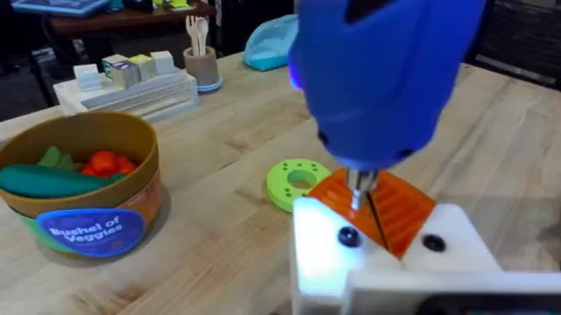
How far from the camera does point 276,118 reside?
553 millimetres

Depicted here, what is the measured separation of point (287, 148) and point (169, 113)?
210 mm

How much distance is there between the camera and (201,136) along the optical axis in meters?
0.497

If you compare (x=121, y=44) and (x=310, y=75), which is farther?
(x=121, y=44)

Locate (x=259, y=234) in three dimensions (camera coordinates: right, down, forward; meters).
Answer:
(-0.020, 0.082, 0.354)

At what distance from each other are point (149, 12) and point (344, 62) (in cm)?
153.1

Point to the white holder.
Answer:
[438, 263]

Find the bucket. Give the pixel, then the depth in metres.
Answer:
(132,210), 0.293 metres

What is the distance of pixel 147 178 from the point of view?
11.62 inches

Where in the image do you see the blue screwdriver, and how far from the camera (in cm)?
(377, 70), 9.5 cm

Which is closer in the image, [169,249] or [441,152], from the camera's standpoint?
[169,249]

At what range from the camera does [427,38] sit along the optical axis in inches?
3.45

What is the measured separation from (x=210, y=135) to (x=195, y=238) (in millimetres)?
201

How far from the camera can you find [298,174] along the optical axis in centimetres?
41.9

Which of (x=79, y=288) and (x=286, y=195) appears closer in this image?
(x=79, y=288)

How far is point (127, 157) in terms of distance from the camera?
1.223ft

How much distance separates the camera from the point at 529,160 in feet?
1.662

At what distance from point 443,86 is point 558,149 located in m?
0.608

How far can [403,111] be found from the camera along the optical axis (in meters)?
0.103

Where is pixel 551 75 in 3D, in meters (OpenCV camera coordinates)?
(1.208, -0.376, 1.408)
